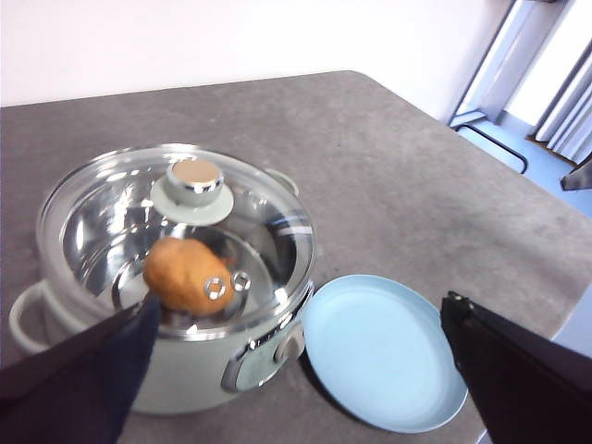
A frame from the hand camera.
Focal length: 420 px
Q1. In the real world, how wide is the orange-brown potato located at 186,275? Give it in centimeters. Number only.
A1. 8.7

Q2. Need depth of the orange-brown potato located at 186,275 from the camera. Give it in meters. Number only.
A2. 0.380

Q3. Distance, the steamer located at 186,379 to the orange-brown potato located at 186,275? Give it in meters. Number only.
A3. 0.091

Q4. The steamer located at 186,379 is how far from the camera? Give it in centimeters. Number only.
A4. 33.3

